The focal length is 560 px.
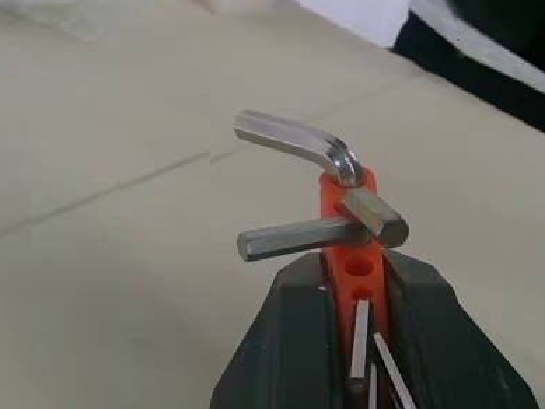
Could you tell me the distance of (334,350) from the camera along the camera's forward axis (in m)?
0.067

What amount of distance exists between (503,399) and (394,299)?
2.0cm

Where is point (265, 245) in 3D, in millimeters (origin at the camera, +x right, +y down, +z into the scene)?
(-1, 7, 87)

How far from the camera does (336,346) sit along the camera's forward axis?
0.224 feet

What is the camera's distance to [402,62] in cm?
77.9

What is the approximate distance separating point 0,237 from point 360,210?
0.231 meters

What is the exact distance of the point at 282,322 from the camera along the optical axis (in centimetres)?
7.1

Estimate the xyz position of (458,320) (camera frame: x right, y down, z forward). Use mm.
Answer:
(24, 15, 70)

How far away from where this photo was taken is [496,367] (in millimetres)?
64

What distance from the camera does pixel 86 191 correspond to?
1.027 ft

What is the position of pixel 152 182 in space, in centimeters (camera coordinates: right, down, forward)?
(-7.2, -1.3, 33.7)

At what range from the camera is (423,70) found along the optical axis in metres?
0.779

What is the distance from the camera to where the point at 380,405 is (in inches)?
2.77

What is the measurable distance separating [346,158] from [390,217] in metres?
0.019

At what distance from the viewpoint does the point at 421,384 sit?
63 millimetres

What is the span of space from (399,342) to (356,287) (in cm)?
1.2
